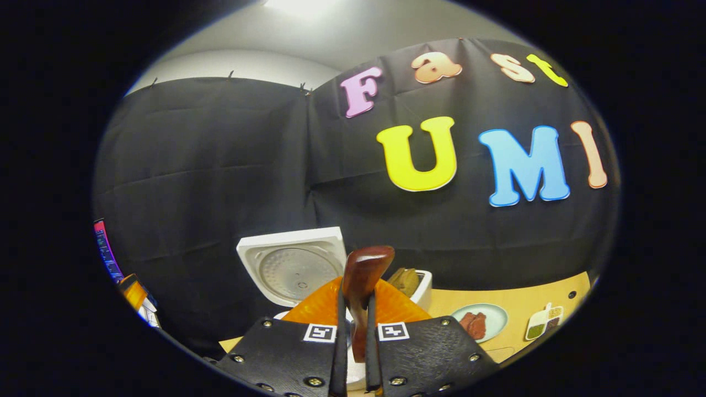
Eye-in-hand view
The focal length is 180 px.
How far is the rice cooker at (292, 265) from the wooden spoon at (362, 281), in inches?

11.4 inches.

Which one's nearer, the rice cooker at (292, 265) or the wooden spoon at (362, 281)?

The wooden spoon.

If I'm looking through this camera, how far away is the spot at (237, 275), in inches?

31.0 inches.

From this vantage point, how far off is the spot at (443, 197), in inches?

23.4 inches.

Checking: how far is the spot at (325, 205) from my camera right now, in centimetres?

102.1 centimetres.

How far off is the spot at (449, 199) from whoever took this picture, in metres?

0.581 metres.

